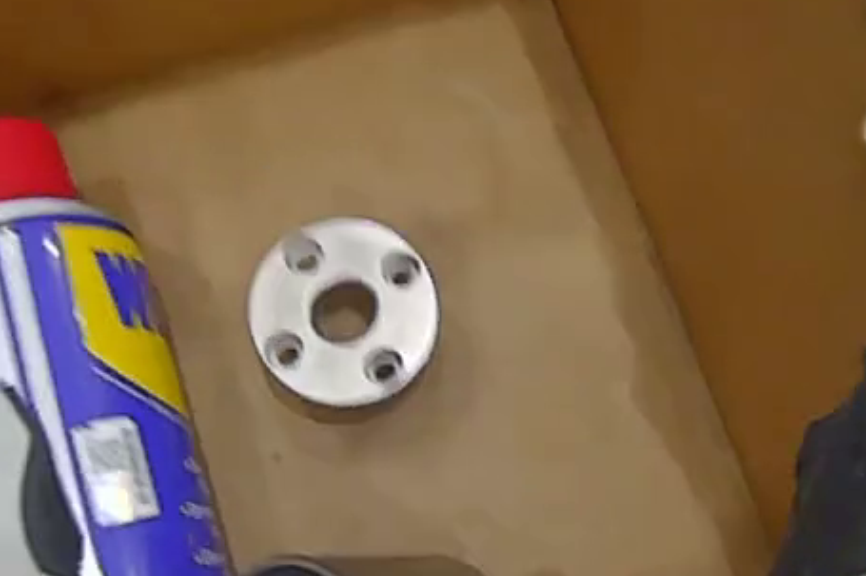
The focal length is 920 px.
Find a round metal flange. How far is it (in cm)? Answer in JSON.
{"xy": [347, 318], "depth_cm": 27.8}
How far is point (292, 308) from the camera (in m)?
0.267
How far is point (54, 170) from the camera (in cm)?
25.3
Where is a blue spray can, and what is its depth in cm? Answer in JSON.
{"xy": [35, 297], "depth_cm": 22.5}
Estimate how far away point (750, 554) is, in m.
0.271
